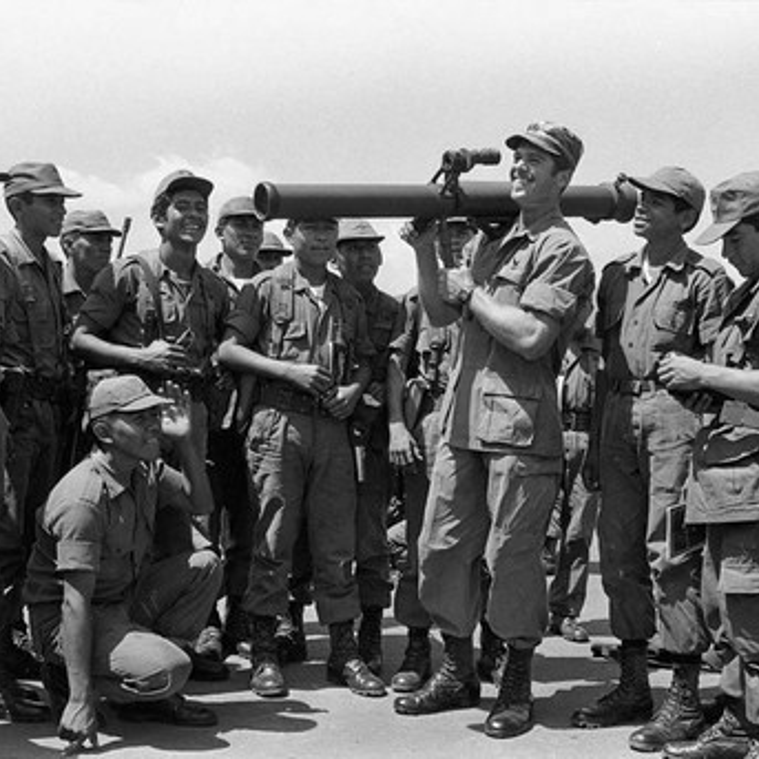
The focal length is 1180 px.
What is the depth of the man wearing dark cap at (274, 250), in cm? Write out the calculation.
Edge pixels: (269, 231), (269, 269)
Actual size ≈ 30.6 cm
Apparent size = 269 - 231 = 38 px
Depth = focal length · actual size / apparent size = 1180 · 30.6 / 38 = 950.2 cm
